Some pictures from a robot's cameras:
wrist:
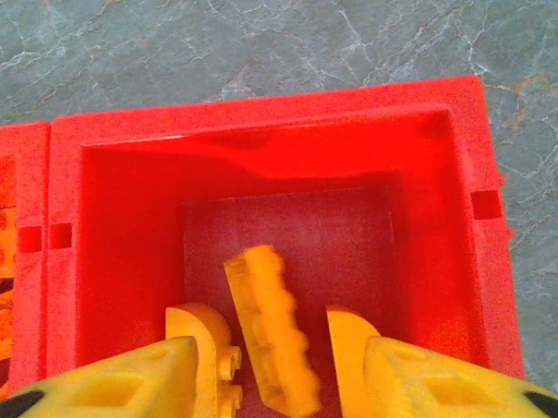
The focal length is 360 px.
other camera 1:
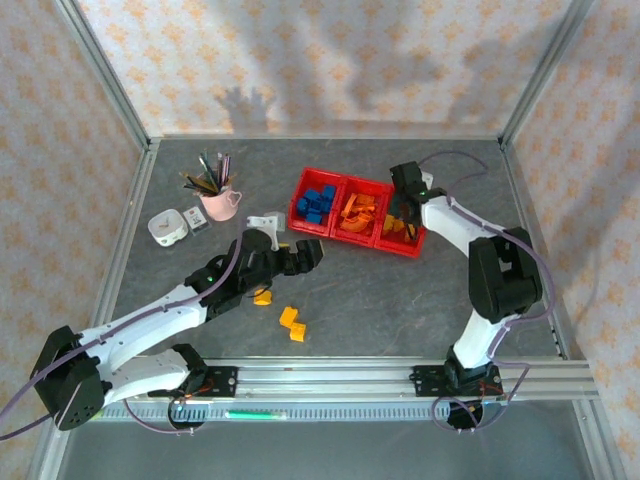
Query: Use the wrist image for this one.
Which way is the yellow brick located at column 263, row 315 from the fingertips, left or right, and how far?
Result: 0.7 cm to the left.
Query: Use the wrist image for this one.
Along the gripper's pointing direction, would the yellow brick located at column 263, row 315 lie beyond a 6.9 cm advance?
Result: No.
